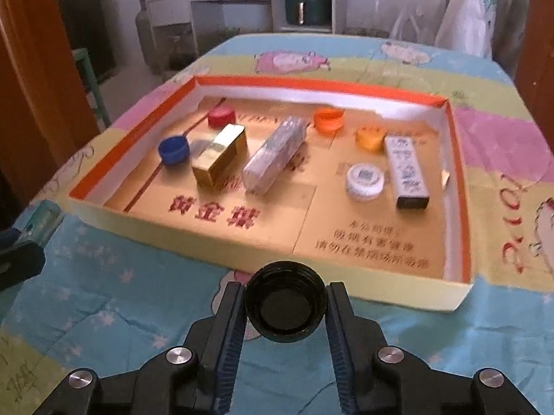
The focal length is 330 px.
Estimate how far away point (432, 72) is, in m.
0.445
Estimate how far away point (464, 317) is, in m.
0.173
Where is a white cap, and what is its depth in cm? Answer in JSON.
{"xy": [364, 180], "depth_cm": 24.3}
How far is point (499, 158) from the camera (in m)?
0.285
